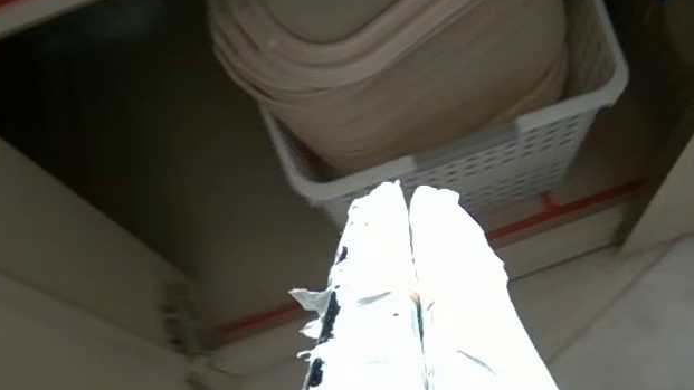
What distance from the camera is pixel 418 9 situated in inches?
16.90

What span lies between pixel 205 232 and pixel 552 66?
0.371 m

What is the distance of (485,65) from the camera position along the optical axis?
52.4 centimetres

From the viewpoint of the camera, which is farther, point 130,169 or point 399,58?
point 130,169

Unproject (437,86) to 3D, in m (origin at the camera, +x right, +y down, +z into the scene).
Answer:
(0.061, -0.073, 0.508)

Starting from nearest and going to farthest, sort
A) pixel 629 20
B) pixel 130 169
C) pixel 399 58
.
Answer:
pixel 399 58, pixel 629 20, pixel 130 169

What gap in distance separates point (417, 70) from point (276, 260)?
0.998 feet

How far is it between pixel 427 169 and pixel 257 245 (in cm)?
25.2

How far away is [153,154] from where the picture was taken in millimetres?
791

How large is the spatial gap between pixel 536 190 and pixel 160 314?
0.359m

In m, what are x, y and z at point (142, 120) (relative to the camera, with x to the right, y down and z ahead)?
(-0.227, -0.081, 0.813)

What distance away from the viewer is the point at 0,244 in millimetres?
382

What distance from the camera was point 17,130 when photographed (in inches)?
31.95

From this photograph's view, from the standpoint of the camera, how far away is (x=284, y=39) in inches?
17.07

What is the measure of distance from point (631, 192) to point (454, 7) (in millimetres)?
352

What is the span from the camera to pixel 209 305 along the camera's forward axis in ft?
2.348

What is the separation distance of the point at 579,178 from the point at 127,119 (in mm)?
483

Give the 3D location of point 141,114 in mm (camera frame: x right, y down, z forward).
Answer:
(-229, -87, 816)

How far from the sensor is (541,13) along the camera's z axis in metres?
0.521

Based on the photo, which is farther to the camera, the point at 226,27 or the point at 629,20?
the point at 629,20

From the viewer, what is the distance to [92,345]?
44.3 cm

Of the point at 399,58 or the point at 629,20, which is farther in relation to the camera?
the point at 629,20

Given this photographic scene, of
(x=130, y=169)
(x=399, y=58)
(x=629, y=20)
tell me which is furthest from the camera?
(x=130, y=169)
